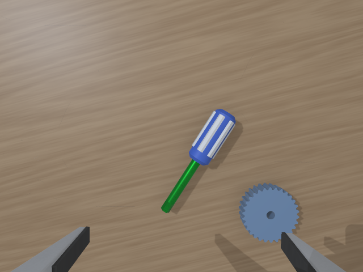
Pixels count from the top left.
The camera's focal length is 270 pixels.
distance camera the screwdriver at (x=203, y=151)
The camera is 23.3 cm from the screwdriver at (x=203, y=151).
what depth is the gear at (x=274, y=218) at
It's roughly 24.1 cm from the lens.
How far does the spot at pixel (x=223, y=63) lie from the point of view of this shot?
I'd estimate 25.0 cm.
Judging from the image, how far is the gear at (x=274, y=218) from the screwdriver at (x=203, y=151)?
9.1 cm
